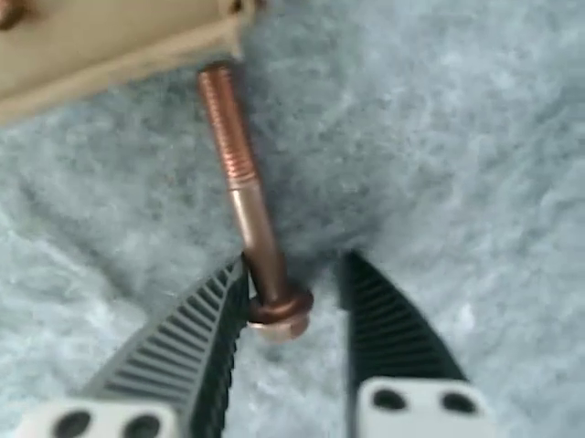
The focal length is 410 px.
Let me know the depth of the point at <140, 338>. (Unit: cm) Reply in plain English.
From the viewpoint of this photo, the point at <140, 338> is 9.2 centimeters away.

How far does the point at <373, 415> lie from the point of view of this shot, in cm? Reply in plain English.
From the lens, the point at <373, 415> is about 7.0 centimeters away.

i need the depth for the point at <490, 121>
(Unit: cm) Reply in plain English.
Seen from the camera, the point at <490, 121> lies at a depth of 10.1 centimeters.

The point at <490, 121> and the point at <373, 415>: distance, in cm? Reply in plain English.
The point at <373, 415> lies at a distance from the point at <490, 121> of about 7.4 centimeters.

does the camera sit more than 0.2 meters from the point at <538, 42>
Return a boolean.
false

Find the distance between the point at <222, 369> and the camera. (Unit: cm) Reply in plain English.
The range from the camera to the point at <222, 369> is 9.5 centimeters.

